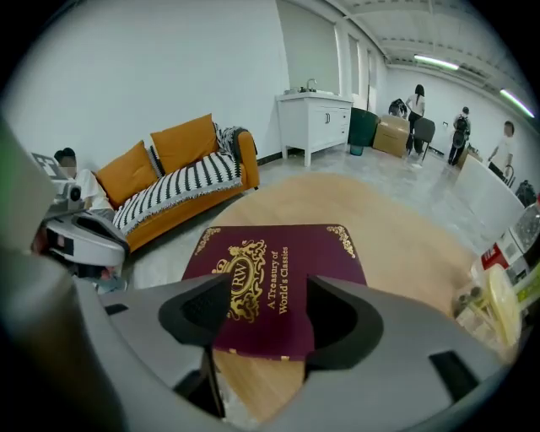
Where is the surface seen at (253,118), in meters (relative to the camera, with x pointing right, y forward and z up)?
(-0.168, 1.230, 1.070)

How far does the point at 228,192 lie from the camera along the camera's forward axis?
0.817m

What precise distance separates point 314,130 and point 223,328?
62.35 inches

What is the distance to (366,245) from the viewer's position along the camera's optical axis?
18.7 centimetres

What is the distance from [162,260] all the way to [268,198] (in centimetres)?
96.0

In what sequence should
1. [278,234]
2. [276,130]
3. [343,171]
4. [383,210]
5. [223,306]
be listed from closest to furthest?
[223,306]
[278,234]
[383,210]
[343,171]
[276,130]

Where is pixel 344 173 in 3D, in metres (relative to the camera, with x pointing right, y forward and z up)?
(0.844, 1.252, 0.446)

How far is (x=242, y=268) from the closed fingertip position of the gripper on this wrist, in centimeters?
3.0

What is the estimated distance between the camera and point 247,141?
70.9 cm

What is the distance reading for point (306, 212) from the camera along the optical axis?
0.865 ft

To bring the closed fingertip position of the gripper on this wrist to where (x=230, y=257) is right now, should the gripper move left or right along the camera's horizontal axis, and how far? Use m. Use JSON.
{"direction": "left", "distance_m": 0.034}

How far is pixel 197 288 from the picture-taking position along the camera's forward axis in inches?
2.26

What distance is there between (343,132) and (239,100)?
1458 mm

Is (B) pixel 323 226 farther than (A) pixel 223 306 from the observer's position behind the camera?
Yes

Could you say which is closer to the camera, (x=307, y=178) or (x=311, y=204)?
(x=311, y=204)

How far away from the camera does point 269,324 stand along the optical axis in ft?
0.291

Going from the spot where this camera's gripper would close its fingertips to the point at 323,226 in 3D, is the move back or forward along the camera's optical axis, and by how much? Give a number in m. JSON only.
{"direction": "forward", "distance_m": 0.033}

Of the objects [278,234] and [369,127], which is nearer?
[278,234]

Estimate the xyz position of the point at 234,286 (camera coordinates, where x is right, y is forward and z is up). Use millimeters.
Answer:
(-36, 123, -78)

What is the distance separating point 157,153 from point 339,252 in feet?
4.544

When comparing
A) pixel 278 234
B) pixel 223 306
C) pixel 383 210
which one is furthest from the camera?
pixel 383 210

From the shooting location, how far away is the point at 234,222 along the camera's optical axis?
272mm

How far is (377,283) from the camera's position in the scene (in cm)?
13.8

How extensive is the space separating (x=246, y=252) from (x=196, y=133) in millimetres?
1164

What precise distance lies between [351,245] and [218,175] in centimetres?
77.1

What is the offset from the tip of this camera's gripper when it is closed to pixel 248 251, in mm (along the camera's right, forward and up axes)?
(-14, 24, 12)

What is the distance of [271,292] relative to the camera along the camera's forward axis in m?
0.106
